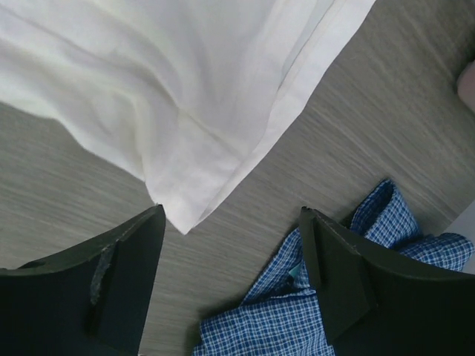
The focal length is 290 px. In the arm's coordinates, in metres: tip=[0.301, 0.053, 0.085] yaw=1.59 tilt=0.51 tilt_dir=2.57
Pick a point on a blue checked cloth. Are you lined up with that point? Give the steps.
Blue checked cloth: pixel (276, 320)
Where the gripper would land: (208, 166)
Offset right in the image ≈ 0.054 m
Offset up in the image ≈ -0.157 m
Image right, in the arm's axes = (cos(yaw), sin(yaw)) = (cos(1.59), sin(1.59)) = (-0.019, 1.000)
Image up, in the arm's axes = (-sin(yaw), cos(yaw)) = (-1.000, -0.019)
Move = offset right × image right + offset up × image up = 0.054 × (-0.019, 1.000) + (-0.157) × (-1.000, -0.019) = (0.156, 0.057) m
New position = tip + move = (0.301, 0.053) + (0.156, 0.057) = (0.457, 0.110) m
Length of the move = √(0.156² + 0.057²) = 0.166 m
Lined up (within 0.02 m)? 0.166 ≥ 0.02, so no
